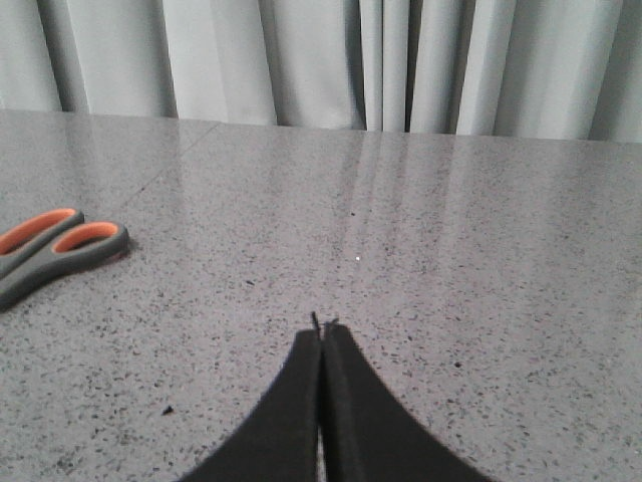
the spot at pixel (116, 62) observed depth - 62.1 centimeters
the spot at pixel (399, 232) observed depth - 35.7 centimeters
the spot at pixel (521, 232) observed depth - 36.1 centimeters
the spot at pixel (30, 97) observed depth - 64.5 centimeters
